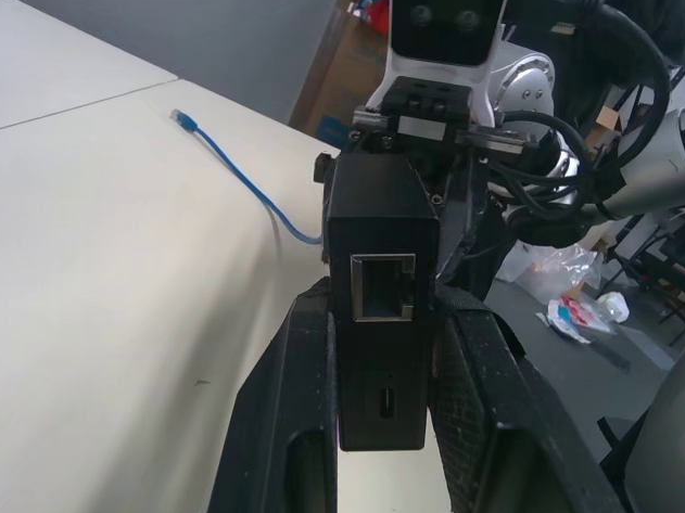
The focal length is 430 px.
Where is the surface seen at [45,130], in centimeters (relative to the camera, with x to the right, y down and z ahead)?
(-25.3, -10.7, 36.0)

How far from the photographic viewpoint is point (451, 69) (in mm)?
164

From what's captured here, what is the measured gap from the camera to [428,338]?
0.274ft

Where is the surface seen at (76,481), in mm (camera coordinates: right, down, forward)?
(-105, 89, 166)

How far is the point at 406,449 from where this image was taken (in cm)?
9.8

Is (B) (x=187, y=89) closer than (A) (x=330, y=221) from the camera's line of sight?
No

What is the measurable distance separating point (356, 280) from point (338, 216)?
13 millimetres

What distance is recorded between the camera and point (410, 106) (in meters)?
0.161

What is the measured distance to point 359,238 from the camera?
7.9 centimetres

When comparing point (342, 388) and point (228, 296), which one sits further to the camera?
point (228, 296)

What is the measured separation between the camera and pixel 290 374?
2.55 inches

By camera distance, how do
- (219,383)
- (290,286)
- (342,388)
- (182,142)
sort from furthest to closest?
(182,142), (290,286), (219,383), (342,388)

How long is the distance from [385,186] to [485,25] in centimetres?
9.3

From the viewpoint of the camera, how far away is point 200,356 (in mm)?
240

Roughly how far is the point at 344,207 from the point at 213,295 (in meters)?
0.224

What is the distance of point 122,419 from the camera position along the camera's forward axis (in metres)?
0.194

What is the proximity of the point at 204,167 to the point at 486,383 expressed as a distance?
16.36 inches

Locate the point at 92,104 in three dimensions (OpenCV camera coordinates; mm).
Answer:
(-259, -158, 439)

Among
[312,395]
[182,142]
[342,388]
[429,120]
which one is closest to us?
[312,395]

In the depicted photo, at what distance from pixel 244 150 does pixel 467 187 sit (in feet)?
1.271

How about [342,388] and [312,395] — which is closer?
[312,395]

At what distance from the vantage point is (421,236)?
3.08 inches

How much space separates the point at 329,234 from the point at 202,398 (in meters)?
0.174
